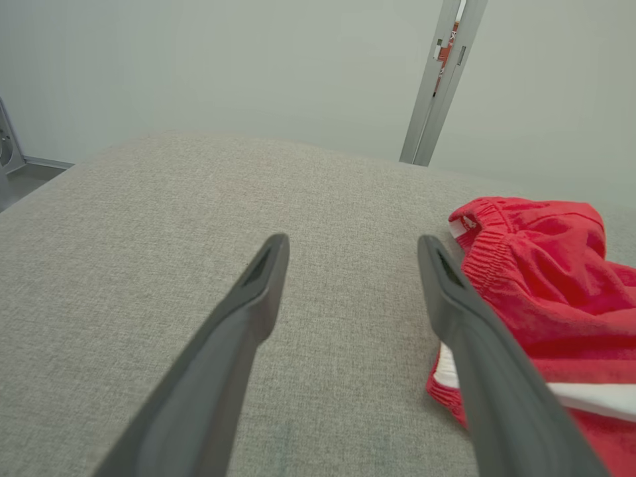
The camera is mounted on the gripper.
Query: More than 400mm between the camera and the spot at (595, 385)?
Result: no
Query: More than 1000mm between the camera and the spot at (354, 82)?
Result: no
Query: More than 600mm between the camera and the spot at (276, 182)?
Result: no
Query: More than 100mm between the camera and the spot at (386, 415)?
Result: yes
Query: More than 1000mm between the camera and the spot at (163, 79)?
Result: no
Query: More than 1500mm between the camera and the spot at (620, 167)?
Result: no
